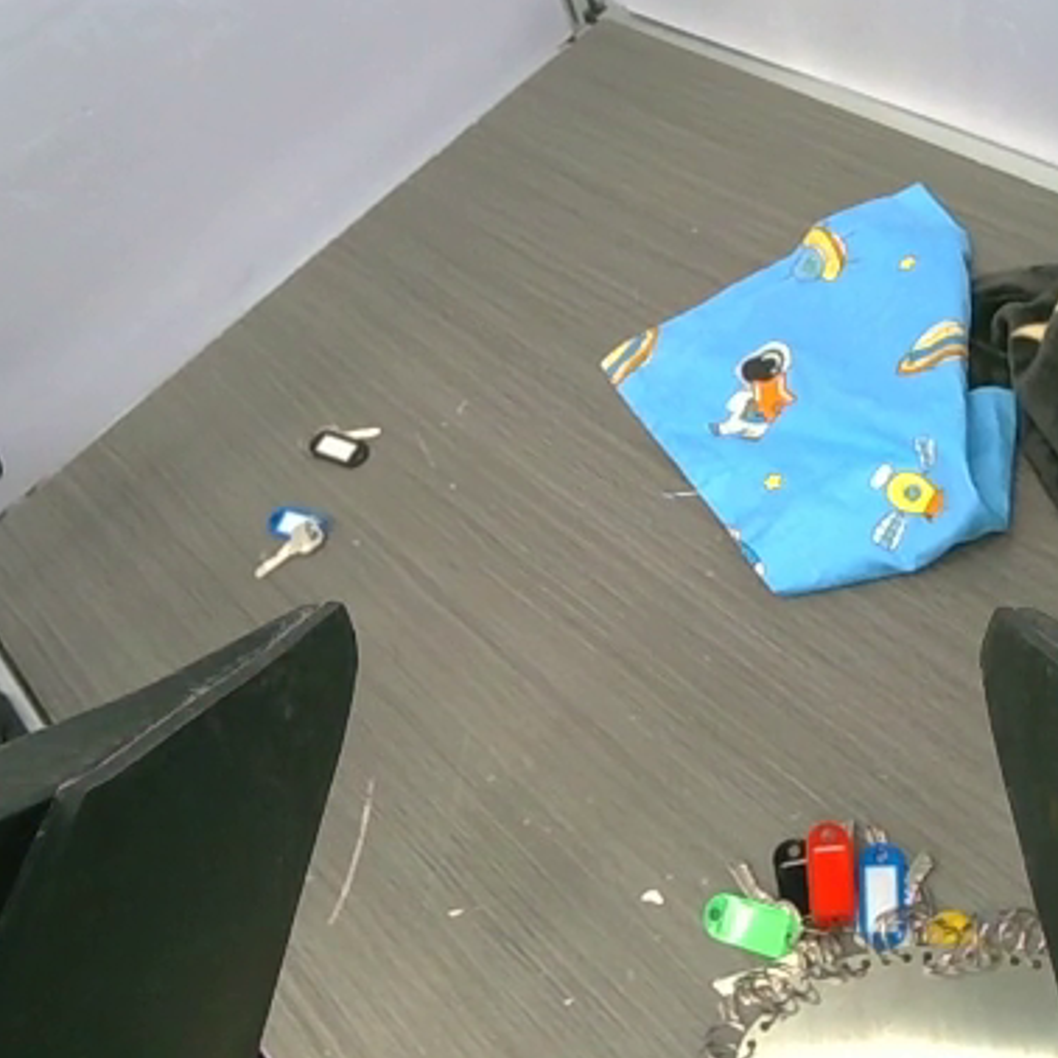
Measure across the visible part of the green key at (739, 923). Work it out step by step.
Real size ≈ 4.7 cm
Edges: (707, 916), (799, 937)
Size in pixels = √((799 - 707)² + (937 - 916)²) = 94 px
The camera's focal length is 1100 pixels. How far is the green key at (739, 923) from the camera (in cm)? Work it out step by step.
Distance from the camera = focal length · real size / size in pixels = 1100 · 4.7 / 94 = 55.0 cm
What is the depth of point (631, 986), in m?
0.53
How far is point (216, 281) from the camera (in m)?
0.92
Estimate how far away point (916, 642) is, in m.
0.59
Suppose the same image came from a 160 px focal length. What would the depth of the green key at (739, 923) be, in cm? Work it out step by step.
Distance from the camera = focal length · real size / size in pixels = 160 · 4.7 / 94 = 8.0 cm
